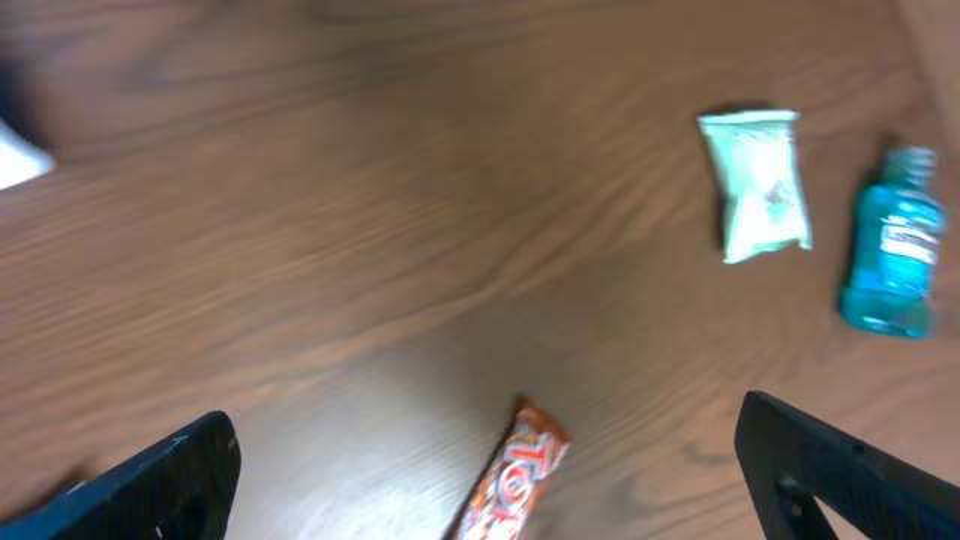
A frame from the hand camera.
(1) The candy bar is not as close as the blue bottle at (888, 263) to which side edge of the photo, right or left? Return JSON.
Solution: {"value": "right"}
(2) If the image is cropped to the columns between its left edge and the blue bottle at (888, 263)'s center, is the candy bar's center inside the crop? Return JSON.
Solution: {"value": "yes"}
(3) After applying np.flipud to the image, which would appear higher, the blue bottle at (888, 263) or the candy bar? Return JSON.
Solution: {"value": "the candy bar"}
